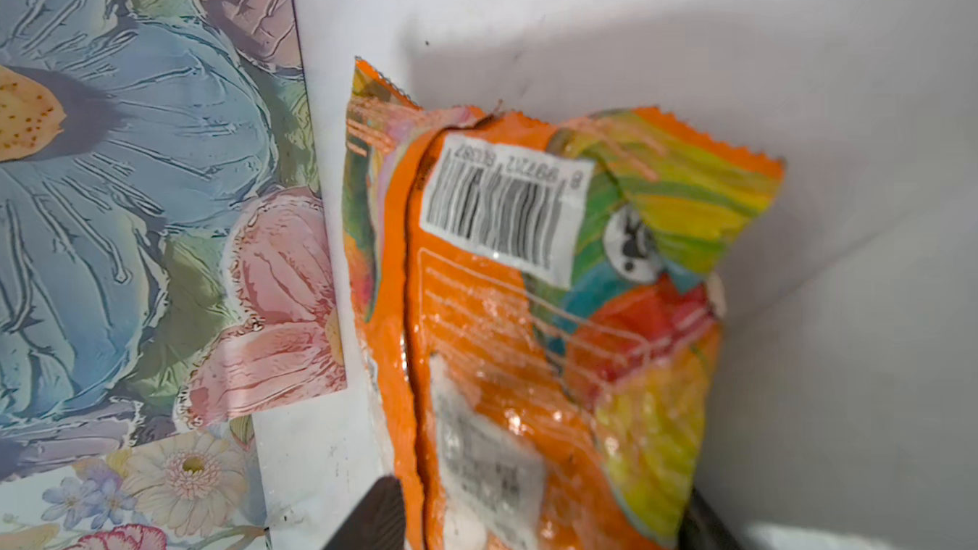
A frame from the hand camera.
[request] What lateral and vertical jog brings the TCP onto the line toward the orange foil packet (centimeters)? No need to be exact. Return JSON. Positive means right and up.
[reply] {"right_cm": 0, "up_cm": 5}
